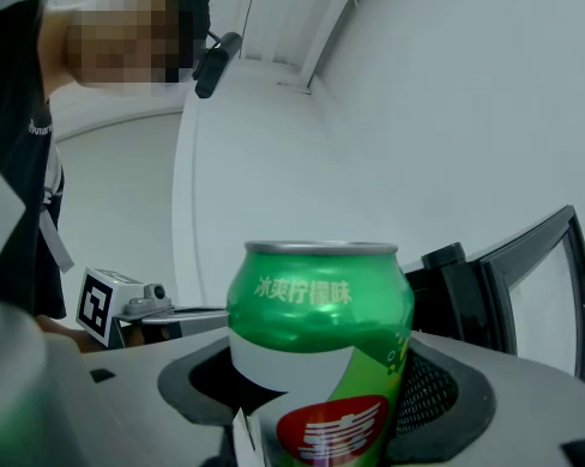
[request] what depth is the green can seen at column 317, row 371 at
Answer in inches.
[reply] 2.1
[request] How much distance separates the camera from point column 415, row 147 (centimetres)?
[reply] 73.4
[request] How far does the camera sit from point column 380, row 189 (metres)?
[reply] 0.970
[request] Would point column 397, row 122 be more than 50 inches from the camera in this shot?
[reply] no
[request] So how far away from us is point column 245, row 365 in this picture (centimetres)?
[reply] 6.8
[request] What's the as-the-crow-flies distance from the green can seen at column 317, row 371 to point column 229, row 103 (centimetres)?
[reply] 156.6
